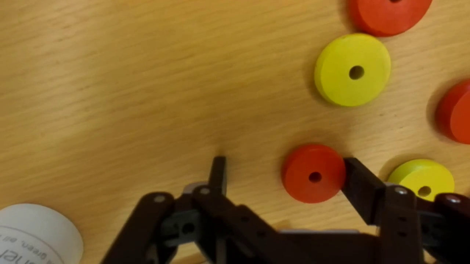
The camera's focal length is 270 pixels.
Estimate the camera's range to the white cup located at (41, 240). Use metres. Approx. 0.153 m
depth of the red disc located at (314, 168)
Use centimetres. Approx. 15.3 cm
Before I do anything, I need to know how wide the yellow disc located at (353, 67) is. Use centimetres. Approx. 3.6 cm
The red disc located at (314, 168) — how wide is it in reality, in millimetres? Approx. 36 mm
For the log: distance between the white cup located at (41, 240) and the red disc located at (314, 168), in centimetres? Approx. 16.0 cm
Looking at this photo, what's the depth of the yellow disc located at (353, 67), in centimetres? Approx. 13.7 cm
